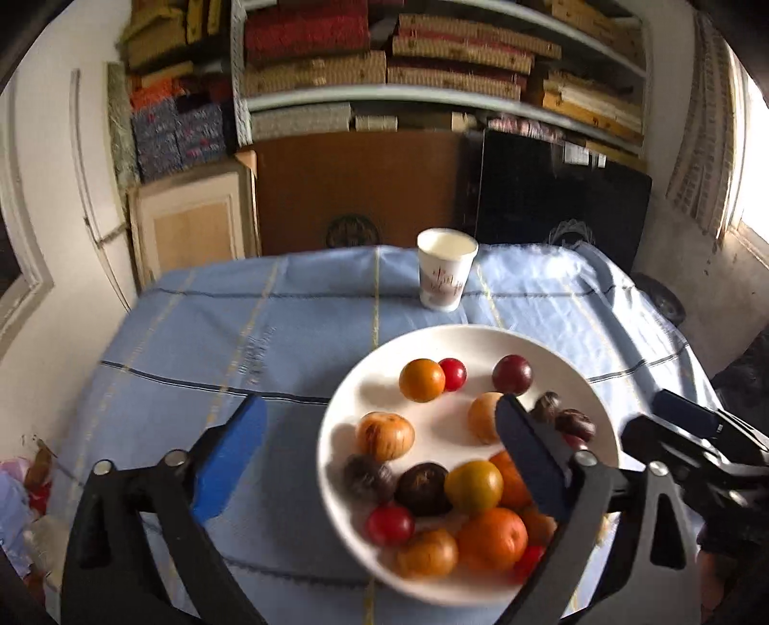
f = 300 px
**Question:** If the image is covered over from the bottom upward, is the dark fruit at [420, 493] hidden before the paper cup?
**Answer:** yes

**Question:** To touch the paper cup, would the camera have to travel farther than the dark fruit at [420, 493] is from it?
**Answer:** yes

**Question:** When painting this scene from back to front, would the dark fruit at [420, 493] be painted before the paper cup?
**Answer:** no

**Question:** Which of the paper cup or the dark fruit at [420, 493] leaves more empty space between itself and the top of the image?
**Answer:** the dark fruit

